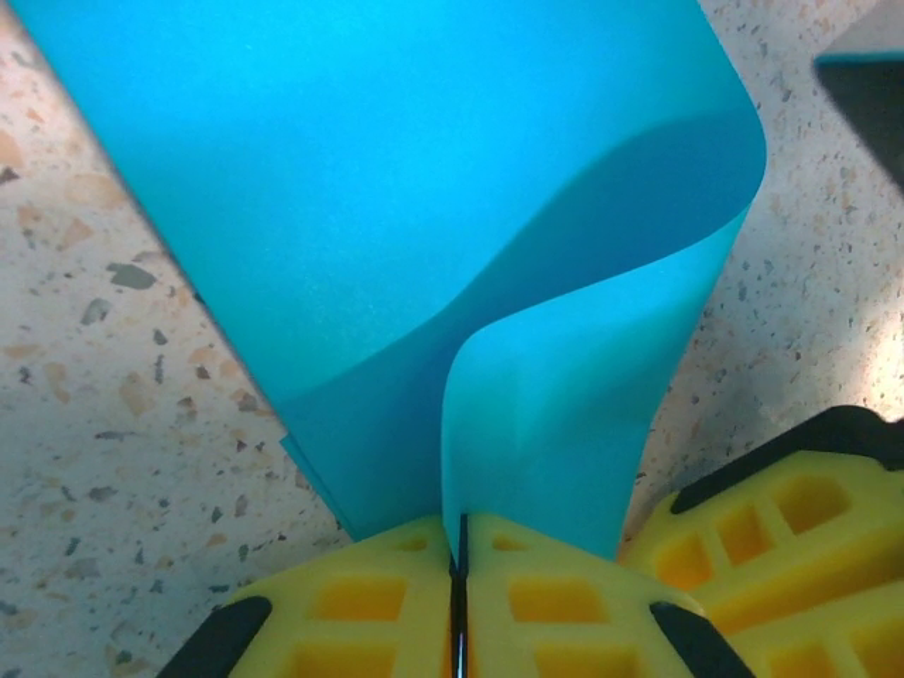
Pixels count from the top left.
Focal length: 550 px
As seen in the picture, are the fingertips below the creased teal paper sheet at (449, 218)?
Yes.
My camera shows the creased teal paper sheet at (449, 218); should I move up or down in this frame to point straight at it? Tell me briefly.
Nudge it up.
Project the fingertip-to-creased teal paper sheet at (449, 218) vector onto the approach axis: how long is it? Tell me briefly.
Still 17 mm.
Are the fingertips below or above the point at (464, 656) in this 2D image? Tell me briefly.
The fingertips appear above the point at (464, 656) in the 2D image.
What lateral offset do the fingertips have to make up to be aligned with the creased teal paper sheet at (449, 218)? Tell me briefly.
For the creased teal paper sheet at (449, 218): 2 mm left.
